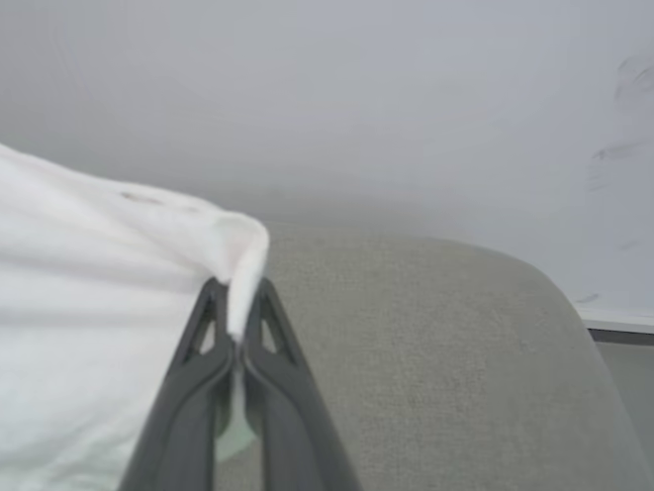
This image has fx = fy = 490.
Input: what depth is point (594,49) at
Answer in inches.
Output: 19.9 inches
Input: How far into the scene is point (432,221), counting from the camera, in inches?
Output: 25.3 inches
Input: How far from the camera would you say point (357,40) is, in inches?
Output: 18.1 inches
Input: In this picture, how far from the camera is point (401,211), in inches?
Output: 24.6 inches
